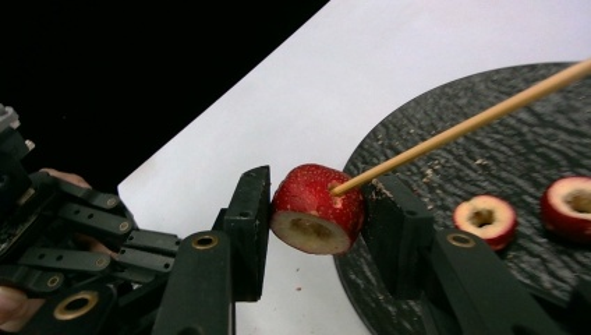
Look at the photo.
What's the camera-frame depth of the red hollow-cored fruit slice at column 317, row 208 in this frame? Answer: 8.1 centimeters
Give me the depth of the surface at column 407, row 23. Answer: 35.2 centimeters
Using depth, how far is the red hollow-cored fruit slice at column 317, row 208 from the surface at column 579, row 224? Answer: 13.5 centimeters
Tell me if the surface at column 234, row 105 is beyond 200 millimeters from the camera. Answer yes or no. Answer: yes
